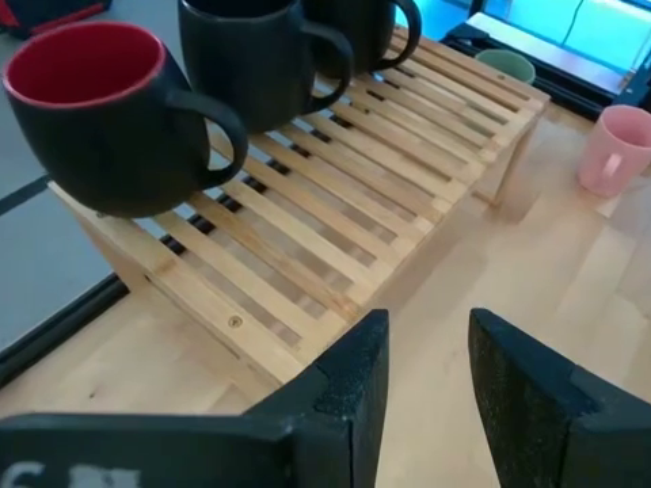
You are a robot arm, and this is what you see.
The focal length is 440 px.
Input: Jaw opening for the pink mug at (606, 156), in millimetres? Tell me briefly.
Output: Measured across, the pink mug at (606, 156) comes to 80 millimetres.
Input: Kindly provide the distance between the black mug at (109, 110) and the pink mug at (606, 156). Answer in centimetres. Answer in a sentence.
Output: The actual distance between the black mug at (109, 110) and the pink mug at (606, 156) is close to 55.4 centimetres.
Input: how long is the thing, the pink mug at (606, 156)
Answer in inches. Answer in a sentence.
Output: The longest measurement of the pink mug at (606, 156) is around 4.9 inches.
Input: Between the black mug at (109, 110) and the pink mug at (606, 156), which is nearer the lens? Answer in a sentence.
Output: When the pink mug at (606, 156) and the black mug at (109, 110) are compared by distance to the camera, the closer is the black mug.
